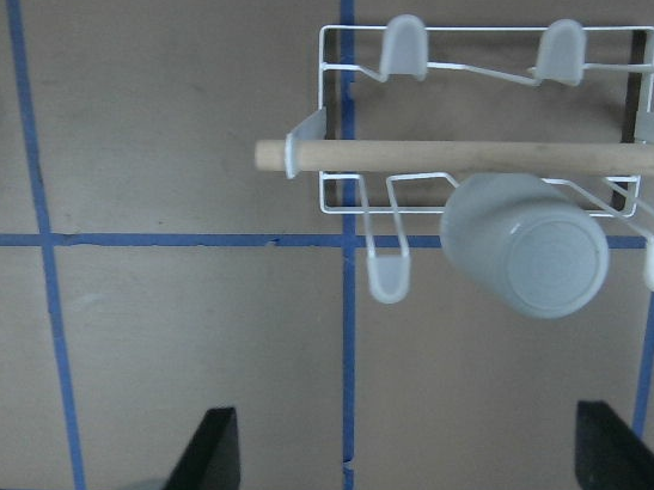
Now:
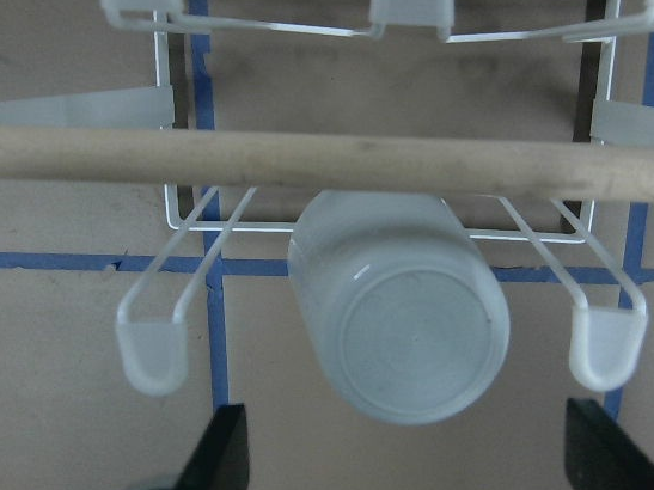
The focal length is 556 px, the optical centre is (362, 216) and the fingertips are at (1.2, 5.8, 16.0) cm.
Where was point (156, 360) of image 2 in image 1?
[394, 281]
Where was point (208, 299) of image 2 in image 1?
[343, 266]
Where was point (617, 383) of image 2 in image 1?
out of view
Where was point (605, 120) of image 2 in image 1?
[647, 126]
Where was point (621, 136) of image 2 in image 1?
out of view
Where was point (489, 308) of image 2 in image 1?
[598, 244]
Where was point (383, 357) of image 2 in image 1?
[533, 274]
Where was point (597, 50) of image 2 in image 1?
[639, 76]
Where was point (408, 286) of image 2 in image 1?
[549, 230]
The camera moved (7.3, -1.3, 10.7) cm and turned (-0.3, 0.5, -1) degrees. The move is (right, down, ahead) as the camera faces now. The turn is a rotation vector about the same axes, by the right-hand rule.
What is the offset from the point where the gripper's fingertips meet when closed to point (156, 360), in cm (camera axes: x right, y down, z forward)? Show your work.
Match in image 1: (394, 281)
Lens distortion: small
With the camera's turn undone = (394, 281) rotated by (0.3, -0.5, 1) degrees = (388, 279)
Shift in x = 388 - 156 = 232 px
Pixels from centre = 388 - 362 = 26 px
Depth = (focal length * move right - pixels from centre * move ahead) / shift = (556 * 7.3 - 26 * 10.7) / 232 = (4058.8 - 278.2) / 232 = 3780.6 / 232 = 16.3 cm
Right of the camera = (x - centre x) * depth / focal length = (156 - 362) * 16.3 / 556 = -6.0 cm
Down from the camera = (y - centre y) * depth / focal length = (360 - 216) * 16.3 / 556 = 4.2 cm
From the fingertips = (right, down, depth) - fingertips = (-6.0, 4.2, 16.3) - (1.2, 5.8, 16.0) = (-7.2, -1.6, 0.3) cm
Between the fingers? no
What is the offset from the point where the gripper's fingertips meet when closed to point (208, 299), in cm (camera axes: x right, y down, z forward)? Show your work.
Match in image 1: (343, 266)
Lens distortion: small
With the camera's turn undone = (343, 266) rotated by (0.3, -0.5, 1) degrees = (337, 263)
Shift in x = 337 - 208 = 129 px
Pixels from centre = 337 - 362 = -25 px
Depth = (focal length * move right - pixels from centre * move ahead) / shift = (556 * 7.3 - (-25) * 10.7) / 129 = (4058.8 - (-267.5)) / 129 = 4326.3 / 129 = 33.5 cm
Right of the camera = (x - centre x) * depth / focal length = (208 - 362) * 33.5 / 556 = -9.3 cm
Down from the camera = (y - centre y) * depth / focal length = (299 - 216) * 33.5 / 556 = 5.0 cm
From the fingertips = (right, down, depth) - fingertips = (-9.3, 5.0, 33.5) - (1.2, 5.8, 16.0) = (-10.5, -0.8, 17.5) cm
Between the fingers? no
